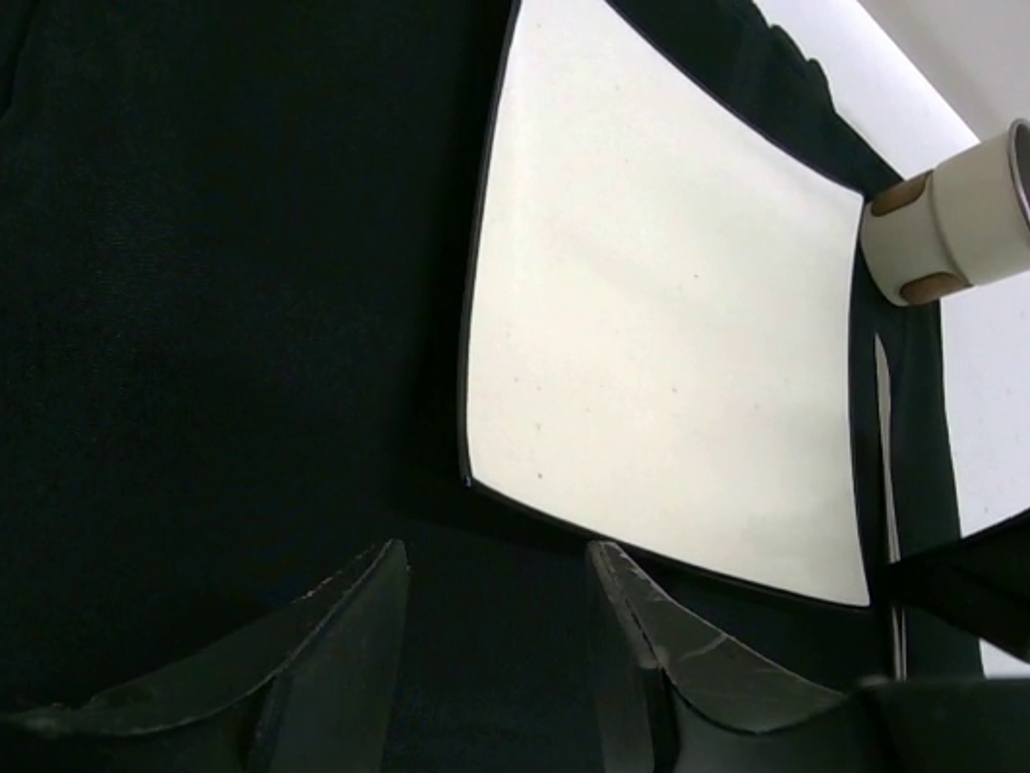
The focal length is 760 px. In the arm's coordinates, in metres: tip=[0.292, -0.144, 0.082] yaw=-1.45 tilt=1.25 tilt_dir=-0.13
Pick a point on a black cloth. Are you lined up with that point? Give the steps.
Black cloth: pixel (192, 214)
Where the gripper would land if lowered straight down: (361, 593)
Error right in the picture ≈ -0.054 m
Error up in the picture ≈ 0.093 m
Picture right, in the arm's axes = (cos(yaw), sin(yaw)) = (cos(-1.45), sin(-1.45)) = (0.121, -0.993)
Picture up, in the arm's axes = (-sin(yaw), cos(yaw)) = (0.993, 0.121)
Move = error right × picture right + error up × picture up = -0.054 × (0.121, -0.993) + 0.093 × (0.993, 0.121) = (0.086, 0.065) m
New position = tip + move = (0.292, -0.144) + (0.086, 0.065) = (0.378, -0.079) m
Distance to move = √(0.086² + 0.065²) = 0.108 m
Lined up (within 0.02 m)? 0.108 ≥ 0.02, so no
